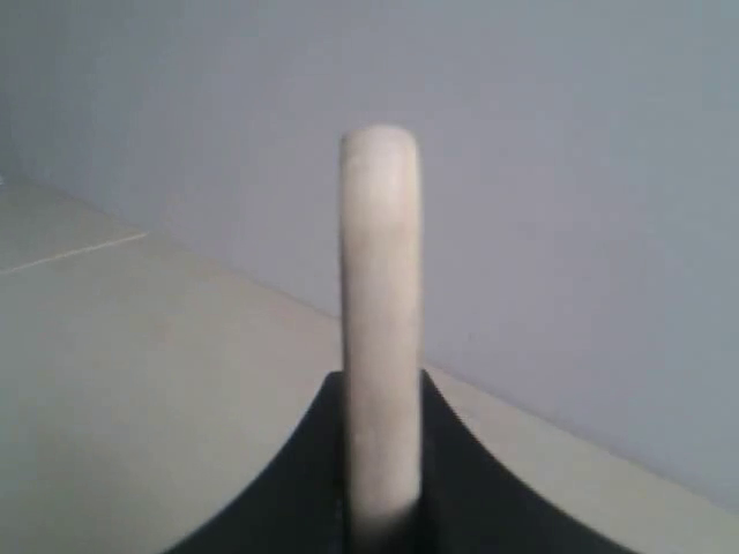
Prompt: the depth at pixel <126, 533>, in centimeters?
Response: roughly 36.2 centimeters

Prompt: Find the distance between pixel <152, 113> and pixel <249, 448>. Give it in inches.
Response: roughly 19.4 inches

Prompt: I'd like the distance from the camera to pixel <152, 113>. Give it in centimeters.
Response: roughly 74.5 centimeters

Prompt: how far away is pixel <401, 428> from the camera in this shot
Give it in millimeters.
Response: roughly 77 millimeters

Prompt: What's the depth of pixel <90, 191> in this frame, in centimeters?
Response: roughly 97.1 centimeters

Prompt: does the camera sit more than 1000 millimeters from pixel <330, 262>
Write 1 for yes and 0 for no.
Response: 0

